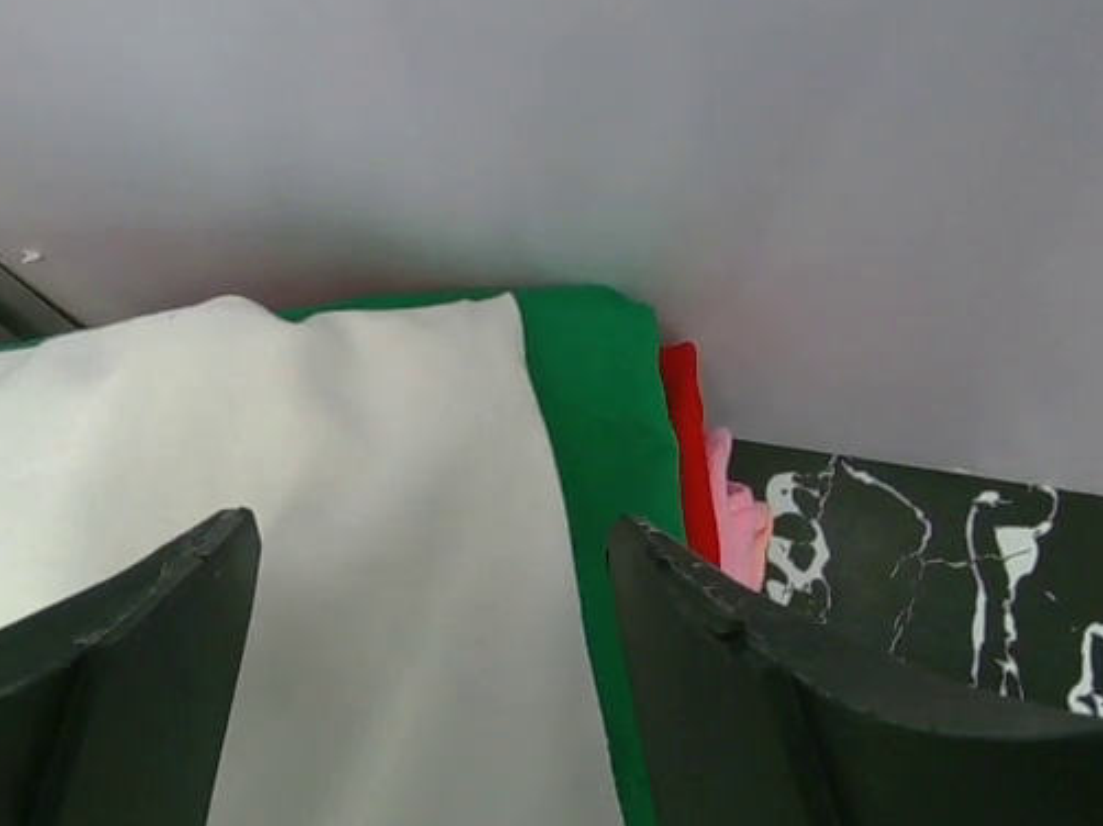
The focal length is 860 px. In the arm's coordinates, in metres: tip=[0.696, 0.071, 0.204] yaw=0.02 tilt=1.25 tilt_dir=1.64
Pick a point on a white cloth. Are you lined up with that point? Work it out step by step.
White cloth: at (418, 794)
Spot straight below the gripper: (459, 586)
Error right in the image ≈ -0.008 m
Error up in the image ≈ -0.042 m
Image right, in the arm's axes = (cos(yaw), sin(yaw)) = (cos(0.02), sin(0.02)) = (1.000, 0.020)
Image up, in the arm's axes = (-sin(yaw), cos(yaw)) = (-0.020, 1.000)
Move = error right · image right + error up · image up = -0.008 · (1.000, 0.020) + (-0.042) · (-0.020, 1.000) = (-0.007, -0.042) m
New position = tip + move = (0.696, 0.071) + (-0.007, -0.042) = (0.689, 0.029) m
Length of the move = √((-0.007)² + (-0.042)²) = 0.043 m
Lined up (within 0.02 m)? 0.043 ≥ 0.02, so no
